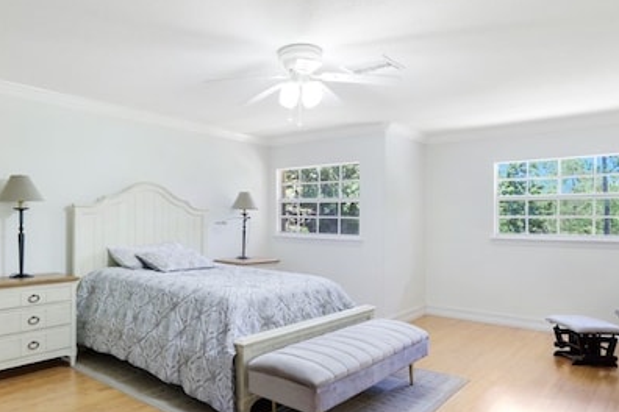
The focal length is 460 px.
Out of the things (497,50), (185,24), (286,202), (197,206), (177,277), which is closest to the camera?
(185,24)

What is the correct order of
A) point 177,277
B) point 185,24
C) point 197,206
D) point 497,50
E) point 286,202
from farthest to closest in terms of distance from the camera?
point 286,202, point 197,206, point 177,277, point 497,50, point 185,24

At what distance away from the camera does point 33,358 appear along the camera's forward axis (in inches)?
128

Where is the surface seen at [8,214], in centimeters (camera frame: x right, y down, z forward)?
(-251, 7, 354)

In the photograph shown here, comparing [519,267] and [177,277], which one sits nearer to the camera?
[177,277]

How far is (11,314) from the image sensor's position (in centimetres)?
313

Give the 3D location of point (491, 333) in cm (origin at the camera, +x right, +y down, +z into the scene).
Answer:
(190, 136, 502)

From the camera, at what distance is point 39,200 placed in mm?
3453

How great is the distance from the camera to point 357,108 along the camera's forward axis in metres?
4.52

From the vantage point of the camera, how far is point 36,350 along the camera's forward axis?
3268 millimetres

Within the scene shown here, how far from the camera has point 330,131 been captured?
18.4ft

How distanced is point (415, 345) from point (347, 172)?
276cm

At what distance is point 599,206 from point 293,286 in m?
3.52

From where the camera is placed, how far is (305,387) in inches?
93.9

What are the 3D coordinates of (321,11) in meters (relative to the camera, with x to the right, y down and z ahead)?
(0.05, -0.98, 2.36)

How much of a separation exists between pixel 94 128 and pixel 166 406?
2710 millimetres

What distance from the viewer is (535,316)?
5.26 meters

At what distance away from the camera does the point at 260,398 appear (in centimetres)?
286

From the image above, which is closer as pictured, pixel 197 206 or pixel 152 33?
pixel 152 33

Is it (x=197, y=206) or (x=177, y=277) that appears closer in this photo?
(x=177, y=277)

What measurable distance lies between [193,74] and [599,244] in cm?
434

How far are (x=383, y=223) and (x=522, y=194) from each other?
1640 mm

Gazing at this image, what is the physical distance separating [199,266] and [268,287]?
49.6 inches
